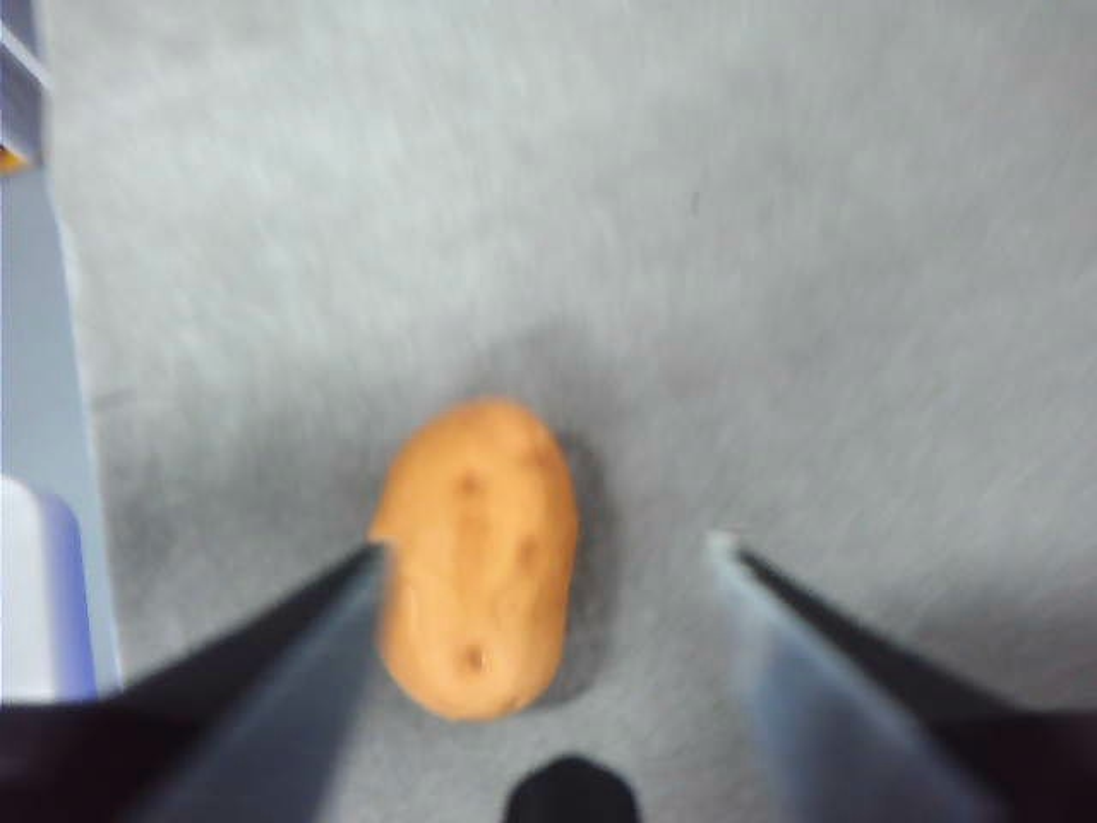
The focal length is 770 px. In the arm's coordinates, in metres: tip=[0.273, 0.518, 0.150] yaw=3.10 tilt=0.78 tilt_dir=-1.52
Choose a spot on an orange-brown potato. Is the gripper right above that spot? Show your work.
Orange-brown potato: pixel (477, 558)
Spot straight below the gripper: (590, 641)
Offset right in the image ≈ -0.029 m
Offset up in the image ≈ 0.015 m
Image right, in the arm's axes = (cos(yaw), sin(yaw)) = (cos(3.10), sin(3.10)) = (-0.999, 0.042)
Image up, in the arm's axes = (-sin(yaw), cos(yaw)) = (-0.042, -0.999)
Move = offset right × image right + offset up × image up = -0.029 × (-0.999, 0.042) + 0.015 × (-0.042, -0.999) = (0.028, -0.016) m
Target = tip + move = (0.273, 0.518) + (0.028, -0.016) = (0.301, 0.502) m
Distance to move = √(0.028² + (-0.016)²) = 0.032 m
Lined up (within 0.02 m)? 0.032 ≥ 0.02, so no
